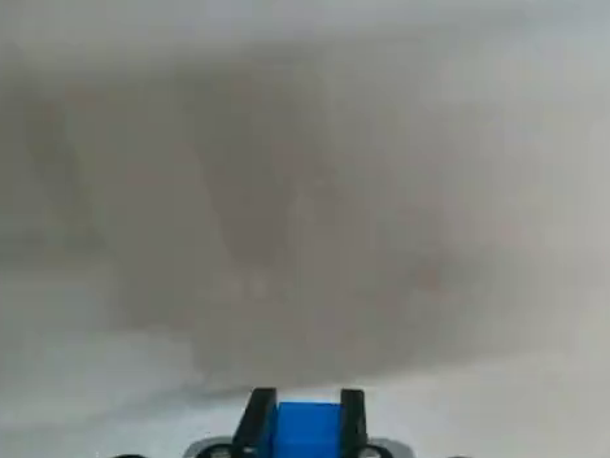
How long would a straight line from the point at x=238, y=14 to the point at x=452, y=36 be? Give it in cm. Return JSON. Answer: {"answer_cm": 6.8}
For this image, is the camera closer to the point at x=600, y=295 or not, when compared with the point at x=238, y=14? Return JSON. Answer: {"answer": false}
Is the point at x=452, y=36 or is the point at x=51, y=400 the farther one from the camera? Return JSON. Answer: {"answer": "point at x=51, y=400"}
